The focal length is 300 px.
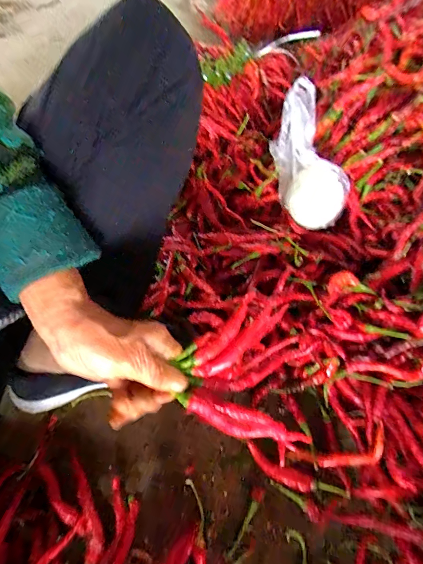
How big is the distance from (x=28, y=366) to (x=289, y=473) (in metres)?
0.323

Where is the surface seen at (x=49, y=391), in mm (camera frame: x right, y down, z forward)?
(-200, 135, 377)

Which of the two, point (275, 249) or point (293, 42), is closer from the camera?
point (275, 249)

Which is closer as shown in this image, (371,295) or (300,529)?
(300,529)

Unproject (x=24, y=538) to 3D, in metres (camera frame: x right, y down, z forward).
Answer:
(-0.188, 0.258, 0.307)

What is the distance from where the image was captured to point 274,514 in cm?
32.8

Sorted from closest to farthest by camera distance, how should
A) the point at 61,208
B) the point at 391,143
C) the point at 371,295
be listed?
the point at 61,208
the point at 371,295
the point at 391,143

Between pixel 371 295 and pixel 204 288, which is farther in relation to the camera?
pixel 204 288

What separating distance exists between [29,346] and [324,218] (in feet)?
1.453

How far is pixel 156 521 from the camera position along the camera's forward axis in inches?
12.92

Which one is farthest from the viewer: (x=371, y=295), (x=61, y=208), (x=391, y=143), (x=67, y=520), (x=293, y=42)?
(x=293, y=42)

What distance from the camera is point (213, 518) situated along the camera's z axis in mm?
330

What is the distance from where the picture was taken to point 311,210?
0.481 metres

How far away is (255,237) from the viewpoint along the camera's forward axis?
0.470m

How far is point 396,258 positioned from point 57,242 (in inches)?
15.71

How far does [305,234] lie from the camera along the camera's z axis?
19.15 inches

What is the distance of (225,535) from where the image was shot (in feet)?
1.050

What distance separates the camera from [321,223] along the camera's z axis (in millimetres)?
483

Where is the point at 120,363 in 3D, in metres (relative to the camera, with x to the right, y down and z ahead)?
(-0.068, 0.061, 0.226)

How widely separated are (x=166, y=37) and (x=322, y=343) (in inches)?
14.96

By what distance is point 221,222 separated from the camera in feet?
1.742

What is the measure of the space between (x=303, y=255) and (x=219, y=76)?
0.542 metres

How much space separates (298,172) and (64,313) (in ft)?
1.356
